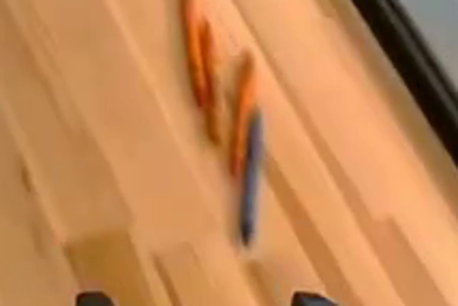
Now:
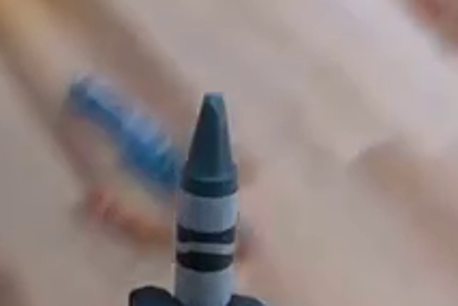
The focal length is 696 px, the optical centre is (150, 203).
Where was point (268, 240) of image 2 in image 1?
out of view
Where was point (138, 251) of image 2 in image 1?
out of view
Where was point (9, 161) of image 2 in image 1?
out of view
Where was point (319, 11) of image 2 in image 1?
[92, 65]
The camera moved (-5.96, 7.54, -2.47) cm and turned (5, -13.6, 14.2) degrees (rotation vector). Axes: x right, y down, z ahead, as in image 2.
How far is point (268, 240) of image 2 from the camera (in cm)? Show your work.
Match in image 1: out of view, so can't triangulate
Estimated depth ≈ 36.2 cm
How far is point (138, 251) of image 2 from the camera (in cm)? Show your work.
Match in image 1: out of view, so can't triangulate
Estimated depth ≈ 36.3 cm
